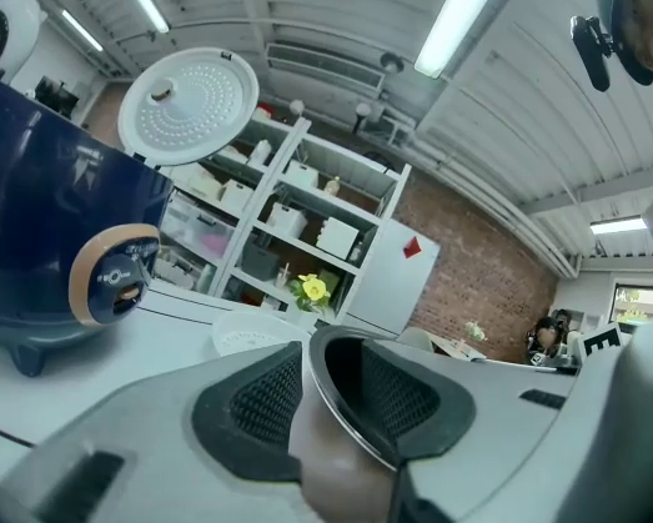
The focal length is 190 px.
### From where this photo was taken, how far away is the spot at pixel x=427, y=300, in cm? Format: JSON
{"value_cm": 205.5}

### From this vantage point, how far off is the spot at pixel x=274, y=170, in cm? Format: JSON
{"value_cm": 135.1}

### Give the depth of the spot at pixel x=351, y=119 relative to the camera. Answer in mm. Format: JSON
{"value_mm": 1767}

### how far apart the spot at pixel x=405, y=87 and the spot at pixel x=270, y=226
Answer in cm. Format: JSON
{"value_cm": 187.0}

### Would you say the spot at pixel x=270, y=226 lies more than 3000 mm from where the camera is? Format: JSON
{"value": false}

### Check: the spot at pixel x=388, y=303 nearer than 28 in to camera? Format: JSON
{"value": false}

